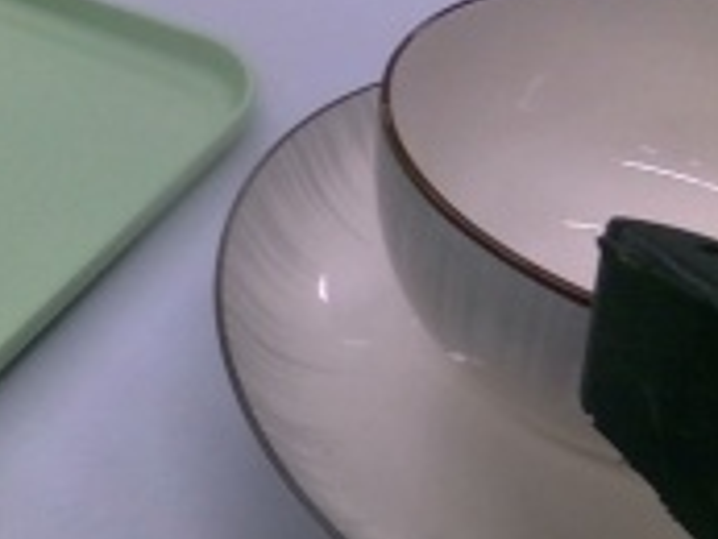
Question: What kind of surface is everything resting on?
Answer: Everything rests on a plain, pale surface with a bluish-lavender tint.

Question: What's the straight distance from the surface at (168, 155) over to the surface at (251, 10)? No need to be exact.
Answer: About 10 centimetres.

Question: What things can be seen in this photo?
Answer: A green tray, a bowl, a plate and a dark gripper finger are in view.

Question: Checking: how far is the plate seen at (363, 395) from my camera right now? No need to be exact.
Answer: About 21 centimetres.

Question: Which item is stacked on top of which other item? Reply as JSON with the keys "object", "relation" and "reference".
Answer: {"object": "bowl", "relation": "on", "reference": "plate"}

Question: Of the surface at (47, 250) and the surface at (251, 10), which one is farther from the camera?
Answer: The surface at (251, 10).

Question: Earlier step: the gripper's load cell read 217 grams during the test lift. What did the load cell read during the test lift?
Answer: 217 grams

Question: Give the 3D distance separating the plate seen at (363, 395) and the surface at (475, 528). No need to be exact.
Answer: About 4 centimetres.

